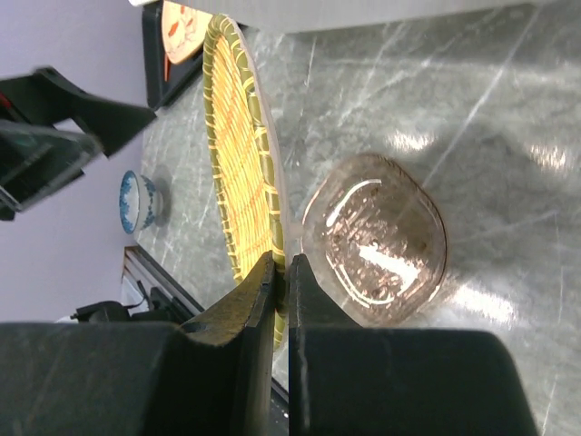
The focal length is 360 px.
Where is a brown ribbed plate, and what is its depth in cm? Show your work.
Location: (374, 238)
Edges: (322, 183), (428, 300)
Span in the image = sqrt((428 - 322)**2 + (300 - 183)**2) = 158 px
Physical span ~ 15.2 cm
Distance = focal length * physical span / span in the image = 360 * 15.2 / 158 = 34.6 cm
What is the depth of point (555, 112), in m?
0.22
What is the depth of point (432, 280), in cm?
28.0
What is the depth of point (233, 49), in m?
0.14
